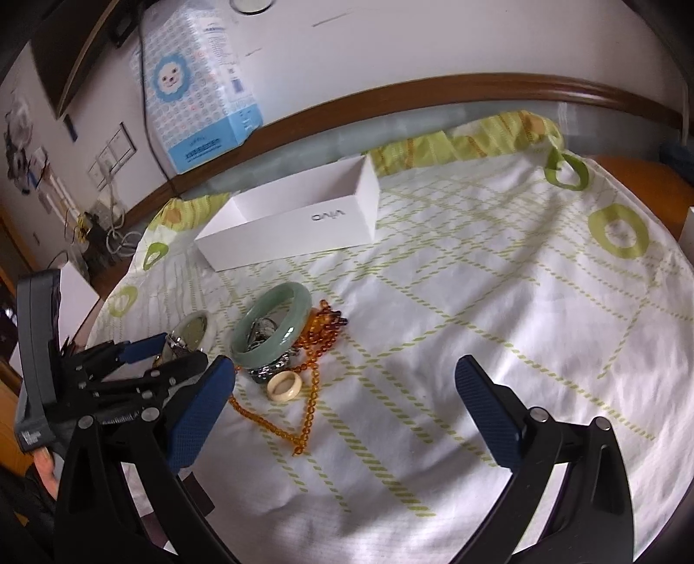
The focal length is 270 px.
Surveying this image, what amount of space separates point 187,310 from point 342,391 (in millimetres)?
206

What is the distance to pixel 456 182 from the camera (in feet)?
0.805

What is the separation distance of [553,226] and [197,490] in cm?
30.9

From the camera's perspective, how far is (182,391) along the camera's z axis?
7.5 centimetres

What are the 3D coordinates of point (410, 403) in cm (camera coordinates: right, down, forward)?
(3.3, 6.0, 12.2)

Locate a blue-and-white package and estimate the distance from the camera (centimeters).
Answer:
(195, 87), 24.9 centimeters

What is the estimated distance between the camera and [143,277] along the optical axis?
0.363 meters

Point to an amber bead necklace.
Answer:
(310,391)

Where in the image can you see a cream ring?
(284, 385)

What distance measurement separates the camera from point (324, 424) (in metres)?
0.128

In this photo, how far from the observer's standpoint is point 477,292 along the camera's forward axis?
151 mm

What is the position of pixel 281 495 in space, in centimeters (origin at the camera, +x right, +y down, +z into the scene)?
(-3.3, 10.9, 10.3)

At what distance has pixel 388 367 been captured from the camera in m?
0.140

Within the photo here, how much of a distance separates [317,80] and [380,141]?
0.136 m

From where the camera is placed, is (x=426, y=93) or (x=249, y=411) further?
(x=426, y=93)

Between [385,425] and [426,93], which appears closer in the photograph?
[385,425]

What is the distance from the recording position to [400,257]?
19.8cm

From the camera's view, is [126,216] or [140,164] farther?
[126,216]

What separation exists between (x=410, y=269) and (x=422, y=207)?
0.267ft

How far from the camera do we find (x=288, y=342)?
0.151 m
